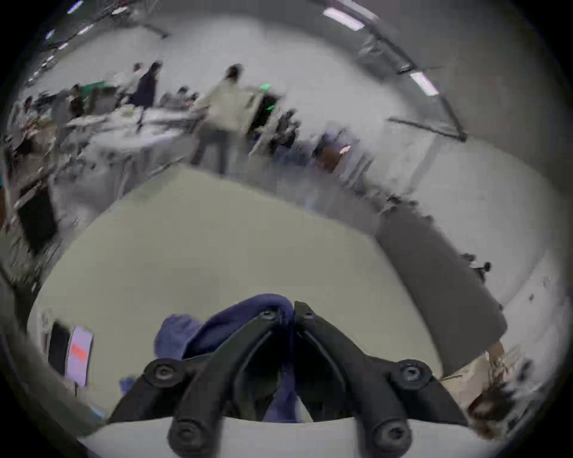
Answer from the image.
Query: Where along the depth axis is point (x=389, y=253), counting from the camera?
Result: about 136 cm
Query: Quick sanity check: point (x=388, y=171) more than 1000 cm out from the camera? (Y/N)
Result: N
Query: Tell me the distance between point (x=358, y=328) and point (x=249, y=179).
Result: about 273 cm
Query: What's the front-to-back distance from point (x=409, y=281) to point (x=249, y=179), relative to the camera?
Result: about 177 cm
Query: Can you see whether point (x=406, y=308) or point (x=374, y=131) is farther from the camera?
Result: point (x=374, y=131)
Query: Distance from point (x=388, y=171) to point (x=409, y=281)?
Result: about 799 cm
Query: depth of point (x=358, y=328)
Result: about 66 cm
